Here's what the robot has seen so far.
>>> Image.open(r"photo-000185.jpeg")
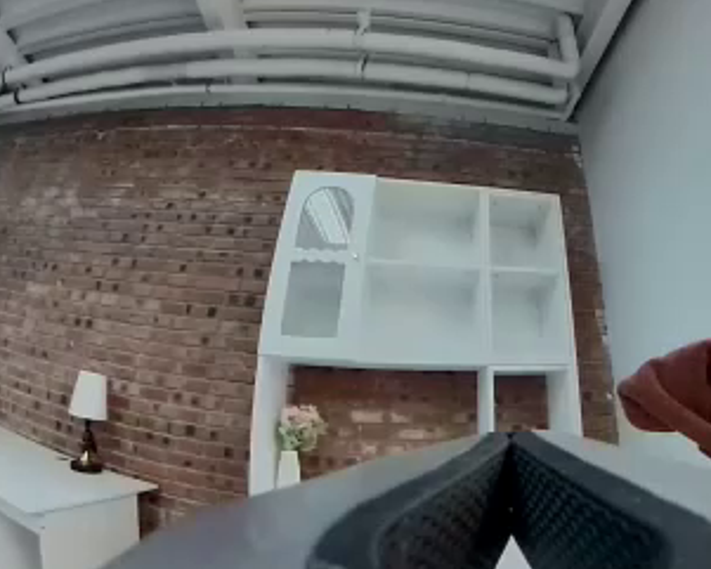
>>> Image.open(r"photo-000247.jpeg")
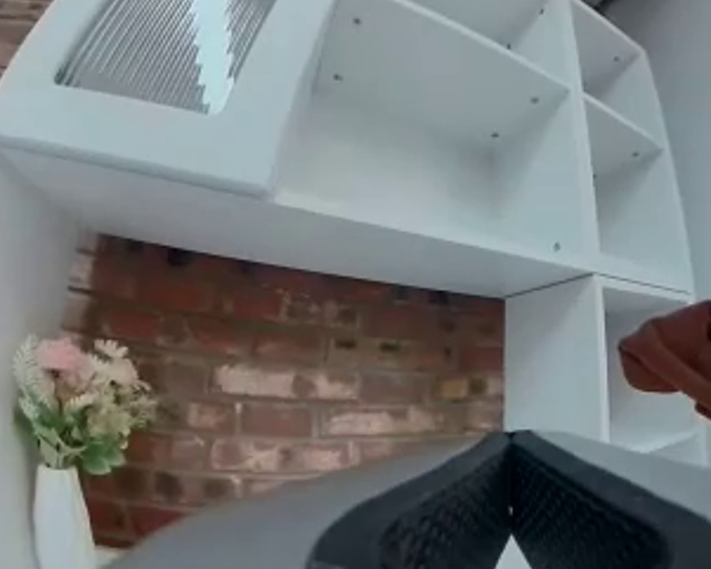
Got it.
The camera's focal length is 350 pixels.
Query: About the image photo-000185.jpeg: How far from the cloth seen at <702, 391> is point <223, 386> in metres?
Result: About 1.56 metres
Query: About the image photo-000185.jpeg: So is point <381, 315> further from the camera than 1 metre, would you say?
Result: Yes
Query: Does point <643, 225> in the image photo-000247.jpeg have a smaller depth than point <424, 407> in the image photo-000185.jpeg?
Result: Yes
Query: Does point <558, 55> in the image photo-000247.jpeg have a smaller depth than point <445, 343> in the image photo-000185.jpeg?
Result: Yes
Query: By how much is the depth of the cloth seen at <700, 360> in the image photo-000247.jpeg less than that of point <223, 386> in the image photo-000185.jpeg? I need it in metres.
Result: 1.32 metres
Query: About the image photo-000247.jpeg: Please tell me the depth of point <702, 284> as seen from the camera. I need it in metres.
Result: About 0.67 metres
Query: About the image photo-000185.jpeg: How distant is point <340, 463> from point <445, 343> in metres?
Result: About 0.60 metres
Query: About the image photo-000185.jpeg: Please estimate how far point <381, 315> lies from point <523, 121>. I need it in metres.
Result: About 1.33 metres
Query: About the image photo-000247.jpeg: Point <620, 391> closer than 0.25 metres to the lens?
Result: No
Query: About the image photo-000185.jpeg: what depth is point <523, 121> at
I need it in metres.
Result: About 1.69 metres
